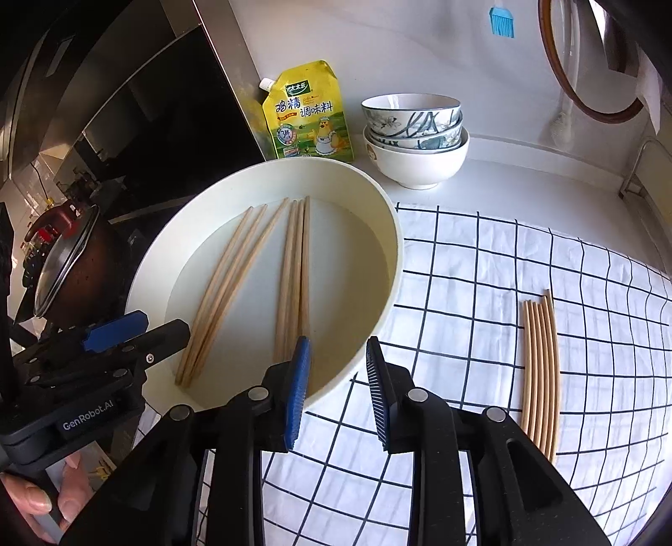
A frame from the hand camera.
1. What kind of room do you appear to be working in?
Kitchen
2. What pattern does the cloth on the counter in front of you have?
Dark grid lines on white
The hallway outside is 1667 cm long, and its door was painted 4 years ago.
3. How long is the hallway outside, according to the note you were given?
The hallway outside is 1667 cm long.
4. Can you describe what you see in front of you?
Black gripper jaws with blue parts reach toward a round white basin holding some chopsticks, with more chopsticks on a checked cloth to the right and stacked bowls and a yellow pouch behind.
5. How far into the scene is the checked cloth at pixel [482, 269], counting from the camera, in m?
From where the picture was taken, the checked cloth at pixel [482, 269] is about 0.234m away.
